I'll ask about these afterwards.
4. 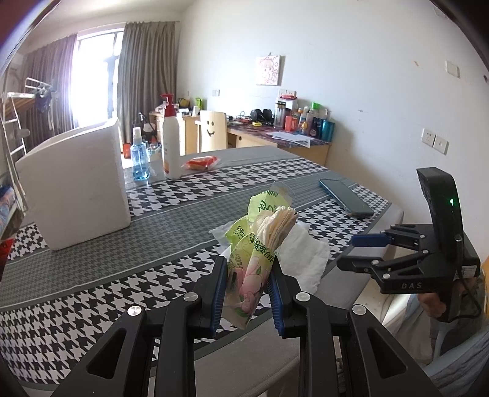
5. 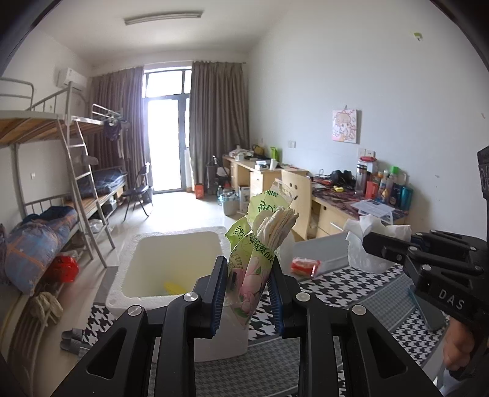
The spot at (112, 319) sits 27.7 cm from the camera.
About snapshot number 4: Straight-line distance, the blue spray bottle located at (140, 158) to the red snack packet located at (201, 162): 15.8 cm.
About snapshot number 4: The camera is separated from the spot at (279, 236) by 10.5 cm.
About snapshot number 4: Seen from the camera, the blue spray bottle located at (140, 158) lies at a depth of 38.2 cm.
